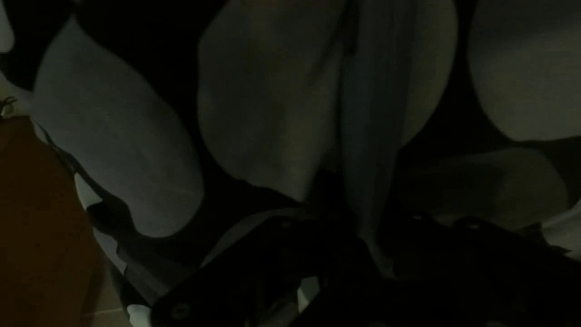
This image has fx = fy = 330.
**Question:** need distance pixel (214, 131) to the grey strip at pixel (376, 100)
Round it. Tell me briefly.
**Answer:** Straight line: 5 cm.

**Question:** need distance pixel (132, 180) to pixel (229, 53)
Round it. Tell me briefly.
**Answer:** Straight line: 7 cm.

**Question:** need distance pixel (154, 156) to pixel (207, 32)
Round it. Tell me briefly.
**Answer:** Straight line: 5 cm.

**Question:** need distance pixel (139, 210) to pixel (67, 292)
Round it. Tell me briefly.
**Answer:** Straight line: 104 cm.

**Question:** distance camera the grey strip at pixel (376, 100)
Round it. Tell me briefly.
**Answer:** I'd estimate 10 cm.

**Question:** Less than 3.9 cm from the camera: is that where pixel (207, 32) is? True or false?
**Answer:** False

**Question:** What is the distance between the camera and pixel (229, 53)? Round it. Tell me briefly.
**Answer:** 9 cm, roughly.

